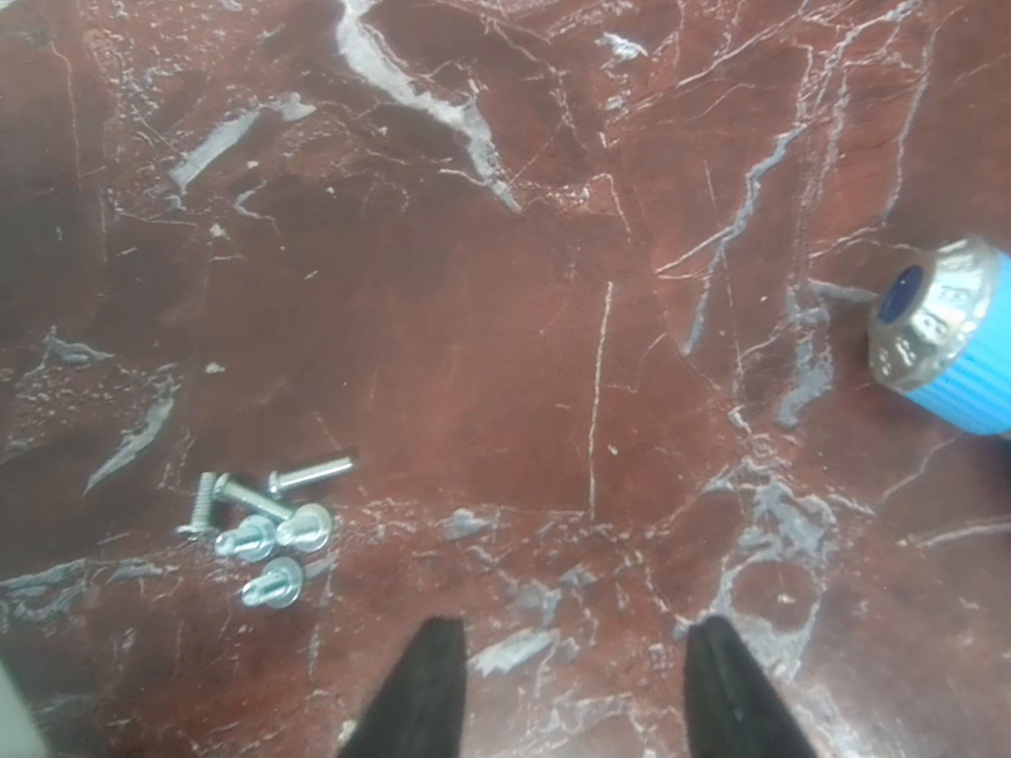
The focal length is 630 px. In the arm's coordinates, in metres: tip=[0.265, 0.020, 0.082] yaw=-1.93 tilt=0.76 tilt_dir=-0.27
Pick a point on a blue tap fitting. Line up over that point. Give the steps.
Blue tap fitting: pixel (985, 348)
Where the gripper would land: (598, 583)
Error right in the picture ≈ 0.084 m
Error up in the picture ≈ 0.050 m
Picture right, in the arm's axes = (cos(yaw), sin(yaw)) = (cos(-1.93), sin(-1.93)) = (-0.352, -0.936)
Picture up, in the arm's axes = (-sin(yaw), cos(yaw)) = (0.936, -0.352)
Move = error right × picture right + error up × picture up = 0.084 × (-0.352, -0.936) + 0.050 × (0.936, -0.352) = (0.017, -0.096) m
New position = tip + move = (0.265, 0.020) + (0.017, -0.096) = (0.282, -0.076) m
Distance to move = √(0.017² + (-0.096)²) = 0.097 m
Lined up before moving (within 0.02 m)? 0.097 ≥ 0.02, so no
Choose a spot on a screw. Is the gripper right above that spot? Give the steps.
Screw: pixel (274, 587)
Where the gripper would land: (598, 583)
Error right in the picture ≈ -0.087 m
Error up in the picture ≈ -0.002 m
Picture right, in the arm's axes = (cos(yaw), sin(yaw)) = (cos(-1.93), sin(-1.93)) = (-0.352, -0.936)
Picture up, in the arm's axes = (-sin(yaw), cos(yaw)) = (0.936, -0.352)
Move = error right × picture right + error up × picture up = -0.087 × (-0.352, -0.936) + (-0.002) × (0.936, -0.352) = (0.029, 0.082) m
New position = tip + move = (0.265, 0.020) + (0.029, 0.082) = (0.294, 0.102) m
Distance to move = √(0.029² + 0.082²) = 0.087 m
Lined up (within 0.02 m)? 0.087 ≥ 0.02, so no
